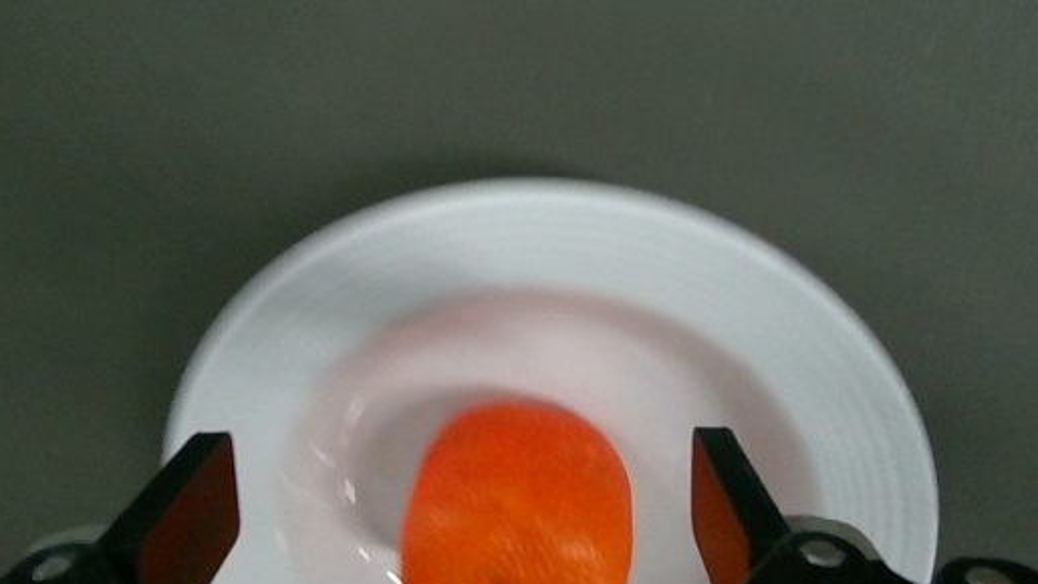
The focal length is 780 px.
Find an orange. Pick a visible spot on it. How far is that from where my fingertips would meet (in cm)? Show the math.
Where the fingertips would meet: pixel (466, 480), depth ≈ 16.4 cm
Orange: pixel (516, 524), depth ≈ 19.3 cm
Ahead = object depth − fingertip depth = 19.3 − 16.4 = 2.9 cm
Right of the fingertips ≈ 1.1 cm
Down from the fingertips ≈ 2.2 cm
Total distance = √(ahead² + right² + down²) = √(2.9² + 1.1² + 2.2²) = 3.8 cm
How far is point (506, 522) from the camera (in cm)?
19.3
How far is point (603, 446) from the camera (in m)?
0.229
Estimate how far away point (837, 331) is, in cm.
19.9
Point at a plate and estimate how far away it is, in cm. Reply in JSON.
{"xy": [623, 307], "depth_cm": 21.8}
